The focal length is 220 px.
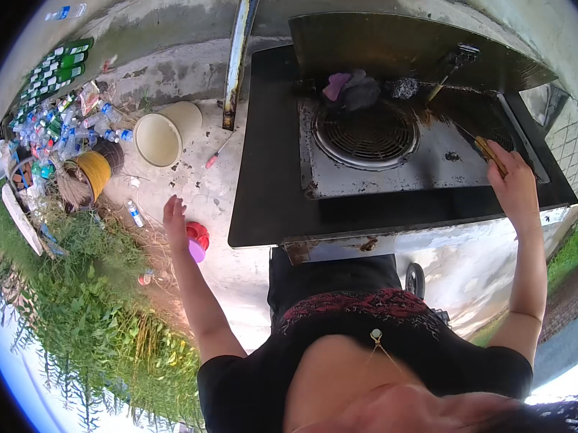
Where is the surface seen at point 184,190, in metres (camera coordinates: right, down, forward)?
(-0.629, -0.155, 1.230)

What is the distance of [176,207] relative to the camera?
0.45 meters

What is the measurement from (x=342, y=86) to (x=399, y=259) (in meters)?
1.50

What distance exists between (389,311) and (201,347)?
0.992 feet

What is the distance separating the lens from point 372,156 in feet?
1.34

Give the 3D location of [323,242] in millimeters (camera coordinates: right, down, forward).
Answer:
(48, 37, 308)

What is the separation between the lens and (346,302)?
26.4 cm

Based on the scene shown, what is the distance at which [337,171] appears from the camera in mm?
409

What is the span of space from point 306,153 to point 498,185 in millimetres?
347

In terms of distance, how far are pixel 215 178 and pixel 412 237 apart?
111.1 cm

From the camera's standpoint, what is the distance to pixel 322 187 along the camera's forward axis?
1.328 ft

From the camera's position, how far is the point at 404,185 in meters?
0.38

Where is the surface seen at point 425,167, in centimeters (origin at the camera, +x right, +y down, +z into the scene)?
(27.1, -10.2, 37.8)

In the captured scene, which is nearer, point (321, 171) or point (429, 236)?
point (429, 236)

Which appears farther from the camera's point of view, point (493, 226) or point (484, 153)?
point (493, 226)

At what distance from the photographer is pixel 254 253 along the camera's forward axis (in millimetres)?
1590

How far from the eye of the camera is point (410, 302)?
0.805 feet

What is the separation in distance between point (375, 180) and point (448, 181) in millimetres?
161

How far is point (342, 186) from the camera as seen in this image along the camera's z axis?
15.61 inches

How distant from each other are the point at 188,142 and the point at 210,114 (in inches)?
7.78
